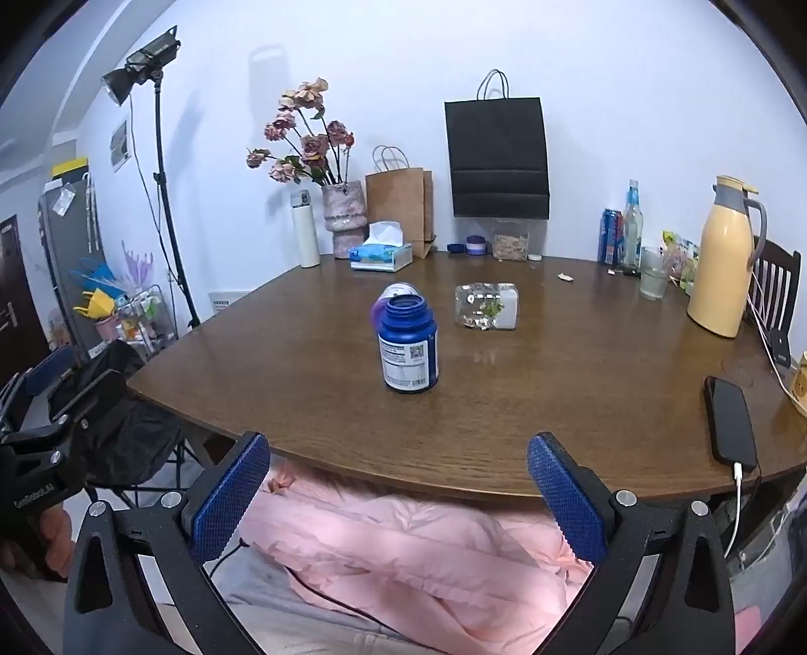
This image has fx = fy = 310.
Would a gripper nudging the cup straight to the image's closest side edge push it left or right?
Right.
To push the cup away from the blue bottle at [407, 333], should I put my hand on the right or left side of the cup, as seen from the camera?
Left.
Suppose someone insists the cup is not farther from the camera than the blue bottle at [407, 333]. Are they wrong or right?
Wrong.
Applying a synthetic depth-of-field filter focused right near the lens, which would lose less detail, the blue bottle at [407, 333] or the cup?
The blue bottle.
